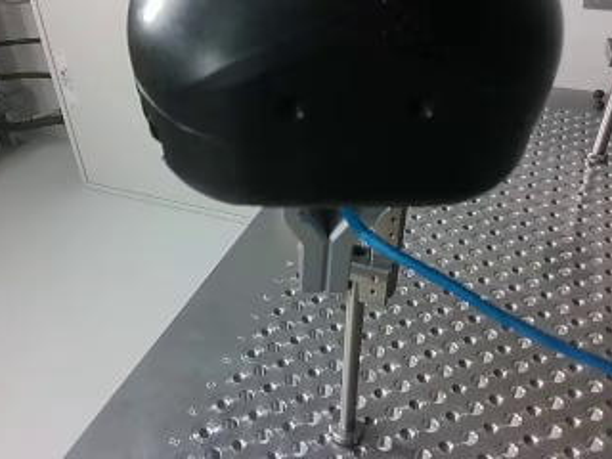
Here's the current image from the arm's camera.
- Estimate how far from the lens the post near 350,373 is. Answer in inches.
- ~11.0 in
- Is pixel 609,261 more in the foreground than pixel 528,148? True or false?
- True
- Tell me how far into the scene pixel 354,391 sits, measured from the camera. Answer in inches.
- ~11.4 in
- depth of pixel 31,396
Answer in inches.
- ~45.9 in
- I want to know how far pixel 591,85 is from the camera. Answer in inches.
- ~42.9 in
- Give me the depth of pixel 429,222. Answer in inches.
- ~18.4 in
